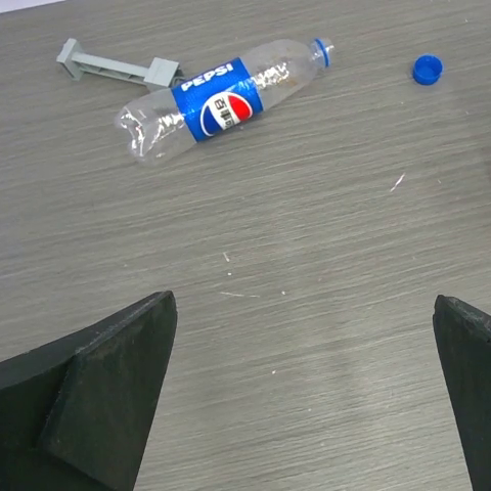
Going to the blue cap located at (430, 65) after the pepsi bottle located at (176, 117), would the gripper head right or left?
right
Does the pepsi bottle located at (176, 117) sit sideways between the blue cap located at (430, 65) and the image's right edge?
no
